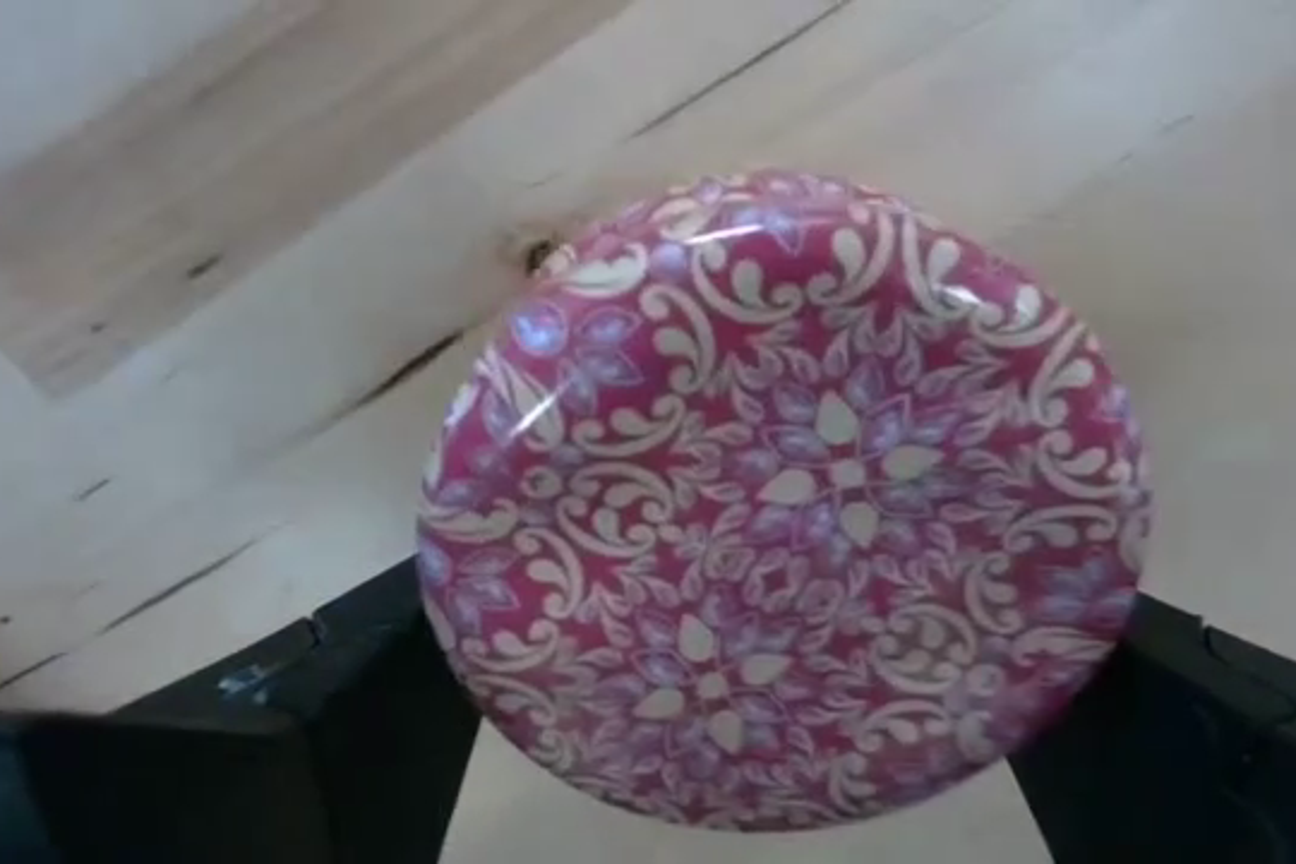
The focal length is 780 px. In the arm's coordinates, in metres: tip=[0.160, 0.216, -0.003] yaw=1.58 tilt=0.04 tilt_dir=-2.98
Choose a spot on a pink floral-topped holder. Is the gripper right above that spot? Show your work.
Pink floral-topped holder: pixel (788, 493)
Spot straight below the gripper: (733, 575)
Offset right in the picture ~ 0.001 m
Offset up in the picture ~ 0.027 m
Picture right, in the arm's axes = (cos(yaw), sin(yaw)) = (cos(1.58), sin(1.58)) = (-0.009, 1.000)
Picture up, in the arm's axes = (-sin(yaw), cos(yaw)) = (-1.000, -0.009)
Move = offset right * picture right + offset up * picture up = 0.001 * (-0.009, 1.000) + 0.027 * (-1.000, -0.009) = (-0.027, 0.001) m
Goal = tip + move = (0.160, 0.216) + (-0.027, 0.001) = (0.133, 0.217) m
Distance to move = sqrt((-0.027)**2 + 0.001**2) = 0.027 m
Lined up (within 0.02 m)? 0.027 >= 0.02, so no
